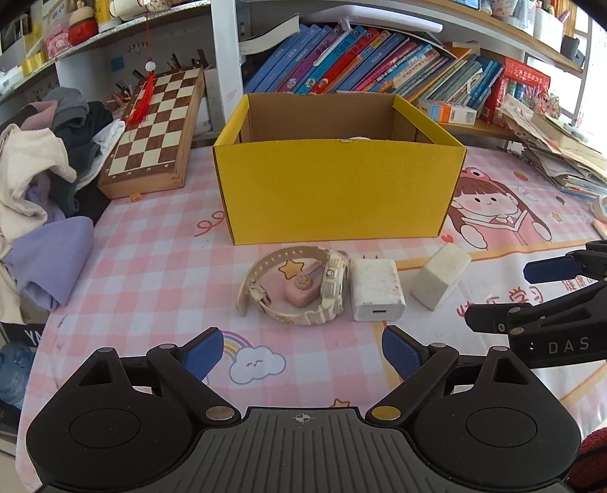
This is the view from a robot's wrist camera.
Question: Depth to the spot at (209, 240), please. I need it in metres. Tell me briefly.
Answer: I'd say 0.311 m.

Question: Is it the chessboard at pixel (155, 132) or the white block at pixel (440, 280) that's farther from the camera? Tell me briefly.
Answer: I think the chessboard.

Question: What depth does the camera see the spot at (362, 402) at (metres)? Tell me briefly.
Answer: Roughly 0.188 m.

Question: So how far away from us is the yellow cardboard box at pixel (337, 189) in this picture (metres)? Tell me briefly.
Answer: Maybe 0.258 m.

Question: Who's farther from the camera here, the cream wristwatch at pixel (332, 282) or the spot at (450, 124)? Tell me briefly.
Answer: The spot at (450, 124) is the more distant one.

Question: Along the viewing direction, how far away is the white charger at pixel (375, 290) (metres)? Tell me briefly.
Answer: Its depth is about 0.228 m.

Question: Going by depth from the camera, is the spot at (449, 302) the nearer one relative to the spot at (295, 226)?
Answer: yes

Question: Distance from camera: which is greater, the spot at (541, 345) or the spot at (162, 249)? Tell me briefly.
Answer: The farther one is the spot at (162, 249).

